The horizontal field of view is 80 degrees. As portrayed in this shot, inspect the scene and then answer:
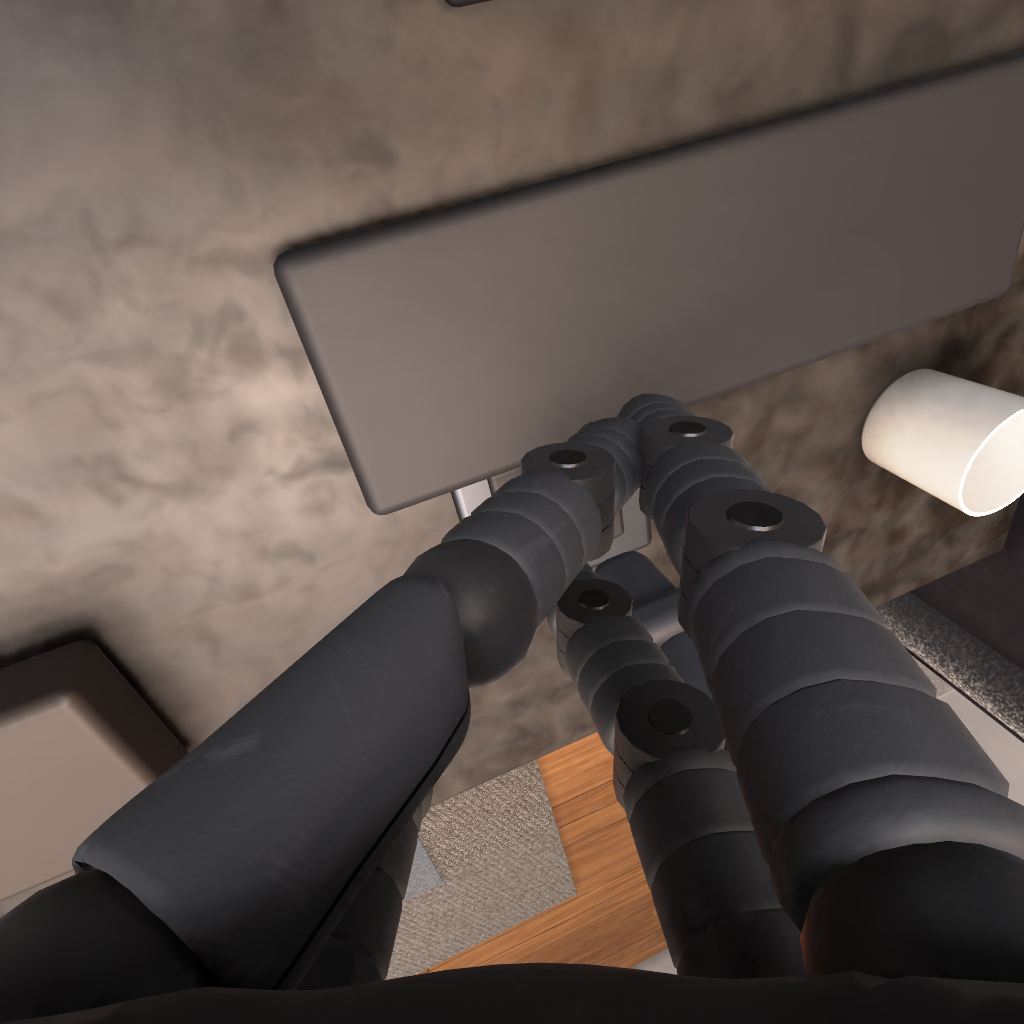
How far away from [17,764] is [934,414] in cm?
60.6

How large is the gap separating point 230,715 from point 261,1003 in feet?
1.429

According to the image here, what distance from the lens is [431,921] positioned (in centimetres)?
203.1

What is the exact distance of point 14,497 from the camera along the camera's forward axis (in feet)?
1.002

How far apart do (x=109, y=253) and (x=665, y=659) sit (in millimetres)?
297

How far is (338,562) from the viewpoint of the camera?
38.6 centimetres

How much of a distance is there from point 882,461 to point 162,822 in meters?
0.541

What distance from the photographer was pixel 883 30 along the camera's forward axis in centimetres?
33.5

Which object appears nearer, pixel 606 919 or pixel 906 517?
pixel 906 517

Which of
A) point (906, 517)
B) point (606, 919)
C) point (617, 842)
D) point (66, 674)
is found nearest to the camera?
point (66, 674)

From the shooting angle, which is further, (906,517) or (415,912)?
(415,912)

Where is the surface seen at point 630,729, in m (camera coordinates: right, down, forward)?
(0.019, 0.035, 0.097)

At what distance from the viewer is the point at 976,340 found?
479 mm

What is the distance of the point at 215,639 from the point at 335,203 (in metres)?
0.269

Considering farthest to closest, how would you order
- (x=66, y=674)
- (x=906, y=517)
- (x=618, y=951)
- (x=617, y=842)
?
(x=618, y=951)
(x=617, y=842)
(x=906, y=517)
(x=66, y=674)

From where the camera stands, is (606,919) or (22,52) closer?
(22,52)

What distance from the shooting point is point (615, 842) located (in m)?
2.217

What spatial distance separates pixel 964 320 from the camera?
1.522ft

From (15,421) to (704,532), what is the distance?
340 millimetres

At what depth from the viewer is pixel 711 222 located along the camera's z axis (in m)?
0.336

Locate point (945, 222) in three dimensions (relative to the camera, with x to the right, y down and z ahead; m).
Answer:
(0.278, -0.186, 0.387)

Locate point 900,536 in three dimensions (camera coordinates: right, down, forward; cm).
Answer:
(37.0, 2.3, 57.5)

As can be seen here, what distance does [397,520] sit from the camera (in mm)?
385
